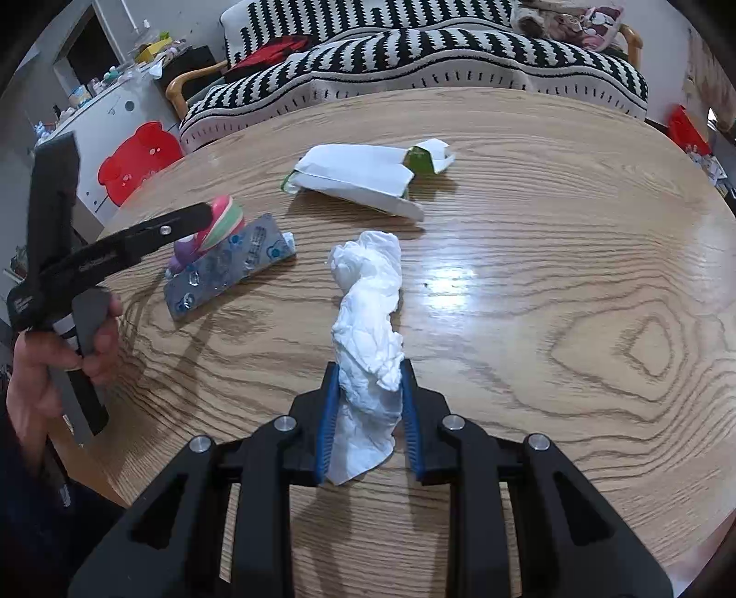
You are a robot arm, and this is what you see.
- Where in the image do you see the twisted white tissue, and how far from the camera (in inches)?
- 368,303, 4.8 inches
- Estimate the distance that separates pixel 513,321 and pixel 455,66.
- ~29.1 inches
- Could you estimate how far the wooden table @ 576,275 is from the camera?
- ~5.2 inches
